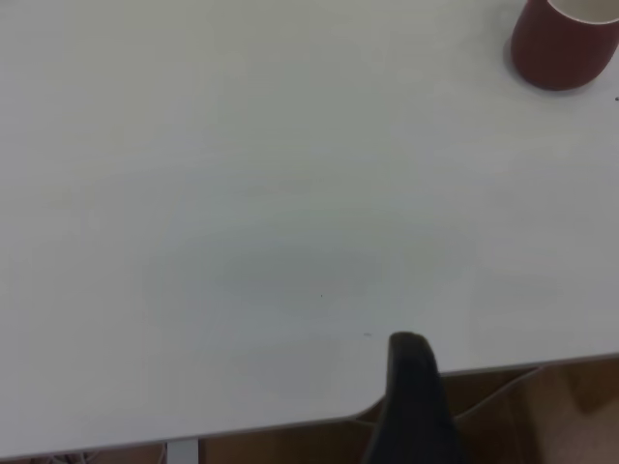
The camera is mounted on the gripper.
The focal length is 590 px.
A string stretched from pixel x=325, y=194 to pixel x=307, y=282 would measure 0.085m.
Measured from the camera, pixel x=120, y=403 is 0.449m away.
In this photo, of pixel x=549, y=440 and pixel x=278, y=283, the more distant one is pixel x=549, y=440.
